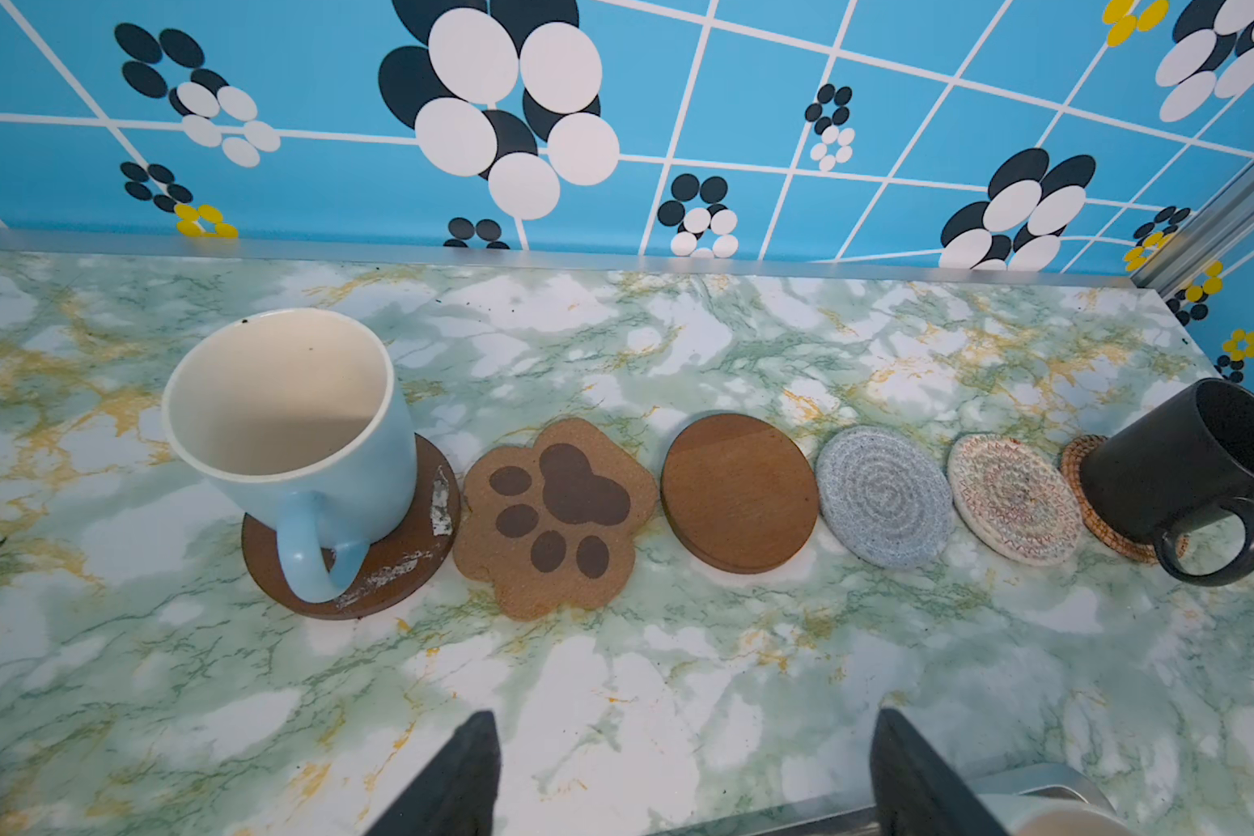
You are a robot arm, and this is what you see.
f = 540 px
### open gripper how much for the paw coaster? Round it.
Roughly 0.12 metres.

### In three-dimensional space, how far apart are the paw coaster at (545, 522) and the mug at (292, 428)? Round it.
Roughly 0.14 metres.

